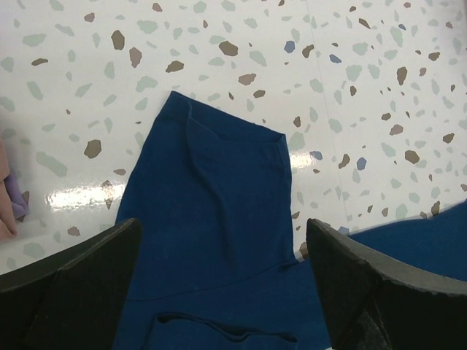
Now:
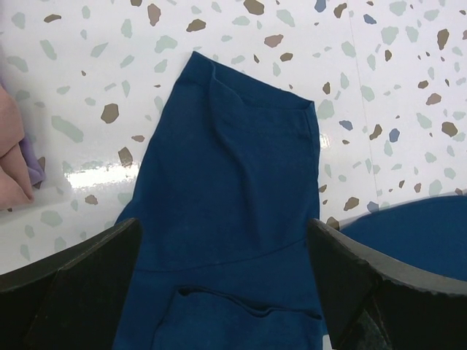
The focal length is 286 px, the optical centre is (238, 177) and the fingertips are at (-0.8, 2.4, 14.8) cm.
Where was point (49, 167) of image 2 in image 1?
[33, 201]
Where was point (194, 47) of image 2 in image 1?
[173, 86]
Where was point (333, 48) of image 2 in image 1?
[302, 85]
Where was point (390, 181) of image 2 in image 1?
[359, 206]
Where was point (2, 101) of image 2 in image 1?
out of view
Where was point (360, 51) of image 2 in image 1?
[327, 87]
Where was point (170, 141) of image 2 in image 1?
[150, 174]
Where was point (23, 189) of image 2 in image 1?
[6, 225]
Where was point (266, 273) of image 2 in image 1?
[243, 298]
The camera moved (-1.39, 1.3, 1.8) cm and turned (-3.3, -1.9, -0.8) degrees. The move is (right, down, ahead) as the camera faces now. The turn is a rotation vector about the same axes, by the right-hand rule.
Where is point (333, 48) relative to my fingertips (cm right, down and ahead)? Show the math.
Same point in image 1: (302, 85)
Lens distortion: small
Without the rotation = (302, 85) rotated by (3.3, 1.9, 0.8) degrees = (315, 67)
Parallax in y = 67 − 48 = 19 px
Pixels from centre = 67 − 177 = -110 px
Depth = (focal length × move down − pixels from centre × move ahead) / parallax = (286 × 1.3 − (-110) × 1.8) / 19 = (371.8 − (-198)) / 19 = 569.8 / 19 = 30.0 cm
Right of the camera ≈ 10.1 cm
Down from the camera ≈ -13.7 cm
Offset = (right, down, depth) − fingertips = (10.1, -13.7, 30.0) − (-0.8, 2.4, 14.8) = (10.9, -16.1, 15.2) cm
Would closing now pinch that exact spot? no
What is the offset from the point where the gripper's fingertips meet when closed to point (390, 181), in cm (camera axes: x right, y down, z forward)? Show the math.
Same point in image 1: (359, 206)
Lens distortion: small
Without the rotation = (359, 206) rotated by (3.3, 1.9, 0.8) degrees = (369, 192)
Parallax in x = 369 − 390 = -21 px
Pixels from centre = 369 − 238 = 131 px
Depth = (focal length × move right − pixels from centre × move ahead) / parallax = (286 × (-1.39) − 131 × 1.8) / (-21) = (-397.54 − 235.8) / (-21) = -633.34 / (-21) = 30.2 cm
Right of the camera ≈ 16.3 cm
Down from the camera ≈ 0.4 cm
Offset = (right, down, depth) − fingertips = (16.3, 0.4, 30.2) − (-0.8, 2.4, 14.8) = (17.1, -2.0, 15.4) cm
Would closing now pinch that exact spot? no
